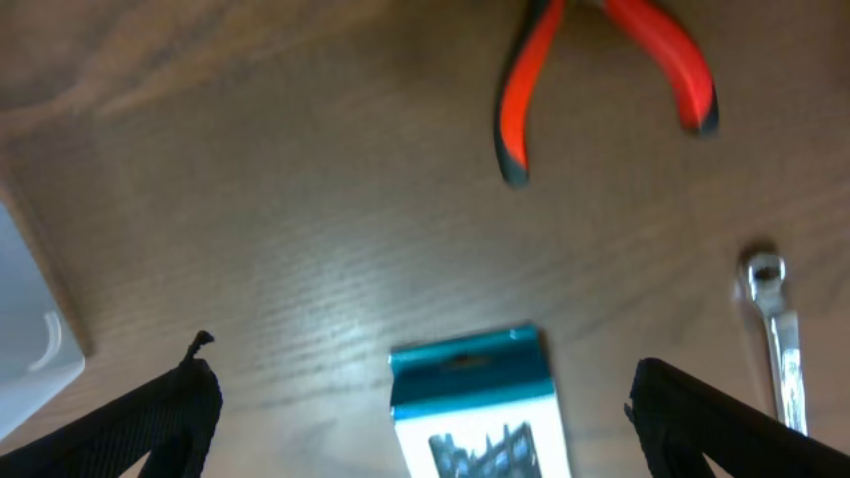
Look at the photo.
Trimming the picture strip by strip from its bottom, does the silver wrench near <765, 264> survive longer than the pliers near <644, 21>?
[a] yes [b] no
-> b
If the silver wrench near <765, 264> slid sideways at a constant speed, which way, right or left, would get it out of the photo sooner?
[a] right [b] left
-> a
